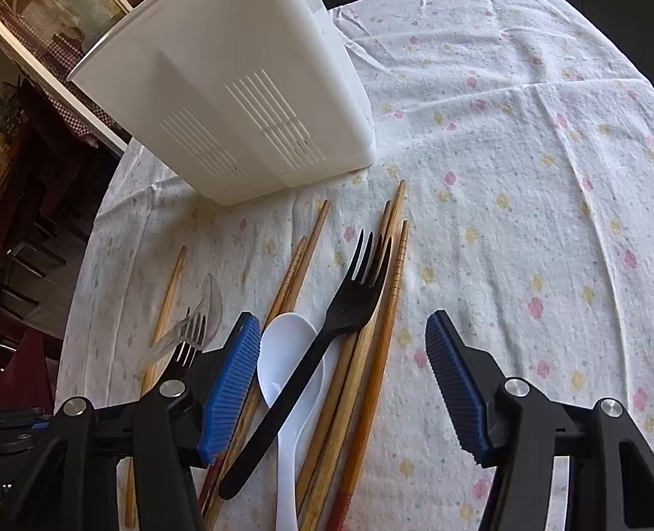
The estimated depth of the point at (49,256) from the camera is 199.0 cm.
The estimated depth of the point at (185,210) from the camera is 28.7 cm.
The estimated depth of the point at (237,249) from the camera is 23.9 cm.
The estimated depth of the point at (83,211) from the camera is 210.6 cm.
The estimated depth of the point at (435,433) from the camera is 14.2 cm.
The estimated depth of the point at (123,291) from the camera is 28.5 cm.
